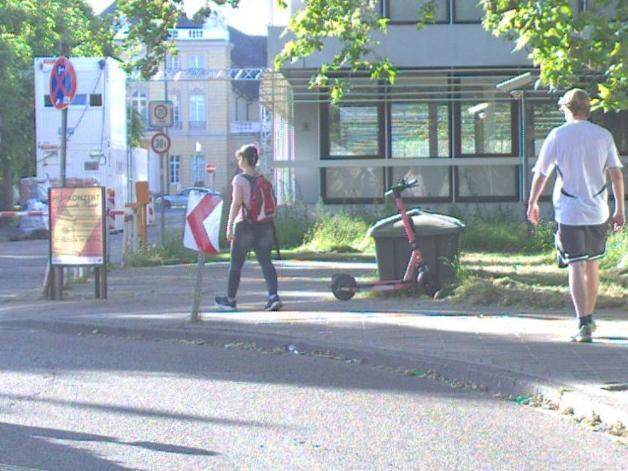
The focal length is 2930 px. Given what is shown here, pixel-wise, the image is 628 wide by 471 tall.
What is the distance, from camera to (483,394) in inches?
743

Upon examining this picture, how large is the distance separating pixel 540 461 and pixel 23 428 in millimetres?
3521

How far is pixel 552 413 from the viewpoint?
17.5 meters

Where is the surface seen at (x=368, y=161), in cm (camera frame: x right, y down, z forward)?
(114, -153, 6120)

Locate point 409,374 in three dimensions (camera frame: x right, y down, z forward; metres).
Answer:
(0.67, 0.97, 20.50)

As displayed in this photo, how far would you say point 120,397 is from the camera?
18.8 m

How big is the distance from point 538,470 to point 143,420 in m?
3.76

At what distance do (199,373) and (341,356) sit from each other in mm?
1786

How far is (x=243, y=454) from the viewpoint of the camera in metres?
15.3

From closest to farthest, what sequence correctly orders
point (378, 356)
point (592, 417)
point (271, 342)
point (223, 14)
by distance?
point (592, 417), point (378, 356), point (271, 342), point (223, 14)

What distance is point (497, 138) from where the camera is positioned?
201 ft

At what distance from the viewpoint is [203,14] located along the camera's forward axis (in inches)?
1974

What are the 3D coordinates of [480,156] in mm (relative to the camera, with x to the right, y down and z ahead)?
(3428, -1611, 60329)

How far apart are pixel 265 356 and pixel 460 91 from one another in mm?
38123

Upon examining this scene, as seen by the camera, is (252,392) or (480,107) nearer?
(252,392)

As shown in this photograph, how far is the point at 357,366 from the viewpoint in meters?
21.4

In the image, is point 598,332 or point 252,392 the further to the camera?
point 598,332

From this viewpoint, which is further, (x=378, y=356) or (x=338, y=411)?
(x=378, y=356)

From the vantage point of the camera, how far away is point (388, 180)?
6130cm

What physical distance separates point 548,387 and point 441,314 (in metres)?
6.69

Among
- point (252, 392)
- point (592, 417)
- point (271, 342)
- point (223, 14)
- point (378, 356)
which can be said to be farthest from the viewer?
point (223, 14)

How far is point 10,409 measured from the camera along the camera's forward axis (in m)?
18.4

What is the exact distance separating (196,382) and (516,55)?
4072cm
